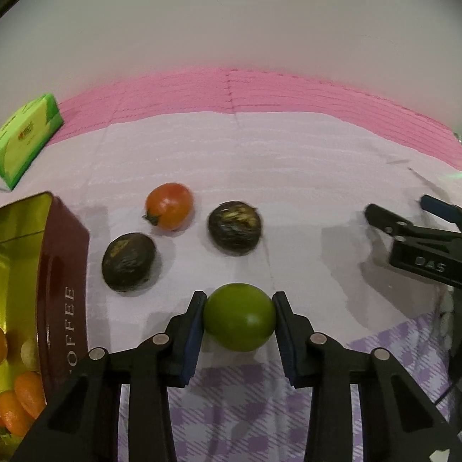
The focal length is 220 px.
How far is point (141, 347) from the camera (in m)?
0.069
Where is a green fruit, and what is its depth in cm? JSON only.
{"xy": [240, 318], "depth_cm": 9.3}
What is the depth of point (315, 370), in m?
0.064
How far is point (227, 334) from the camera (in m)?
0.093
